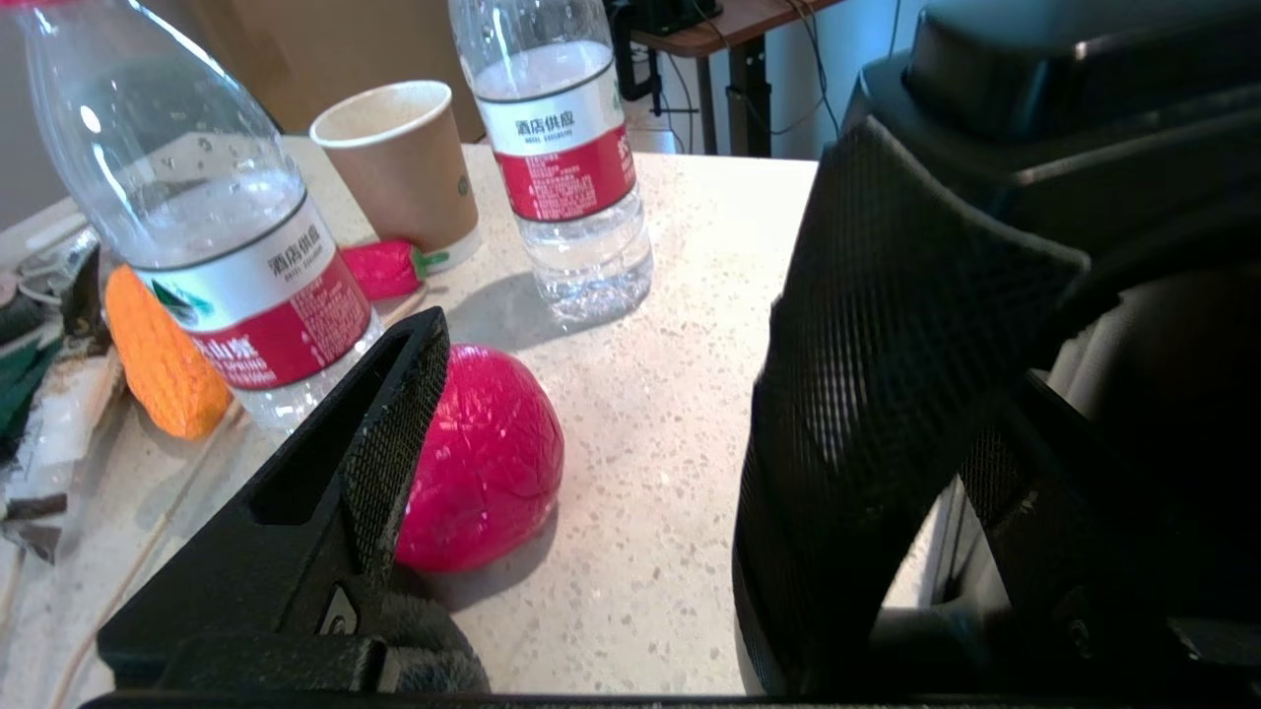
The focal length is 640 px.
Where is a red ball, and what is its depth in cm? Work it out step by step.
Location: (493, 451)
Edges: (461, 569), (520, 363)
Span in the image = √((520 − 461)² + (569 − 363)²) = 214 px
Physical span ≈ 7.3 cm
Distance = focal length × physical span / span in the image = 640 × 7.3 / 214 = 21.8 cm
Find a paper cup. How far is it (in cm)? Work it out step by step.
Location: (387, 136)
Edges: (351, 191), (466, 166)
Span in the image = √((466 − 351)² + (191 − 166)²) = 118 px
Physical span ≈ 6.5 cm
Distance = focal length × physical span / span in the image = 640 × 6.5 / 118 = 35.3 cm
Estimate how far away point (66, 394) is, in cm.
31.2
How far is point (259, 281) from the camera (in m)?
0.22
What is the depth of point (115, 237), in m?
0.20
